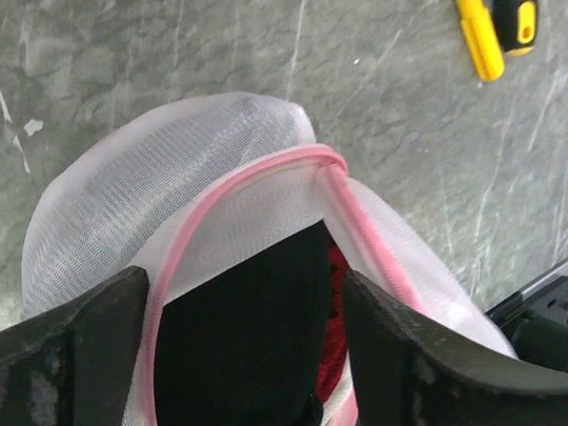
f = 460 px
What is the distance between the camera and the surface at <357, 225> in mm? Answer in JSON.
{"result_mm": 158}
If I'm looking through this camera, how far away is the surface at <329, 78> in mm? Answer in JSON.
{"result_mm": 297}
Say the depth of the surface at <274, 62>. Use mm. Answer in JSON.
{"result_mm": 272}
I need to know: is the surface at <54, 69> nearer the camera than the surface at <465, 153> is? Answer in JSON.
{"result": true}
From the camera, how far is the surface at <286, 20> in mm? Answer in JSON.
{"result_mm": 273}
What's the distance between the surface at <286, 20> and the surface at <73, 104> in mm? Answer in JSON.
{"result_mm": 134}
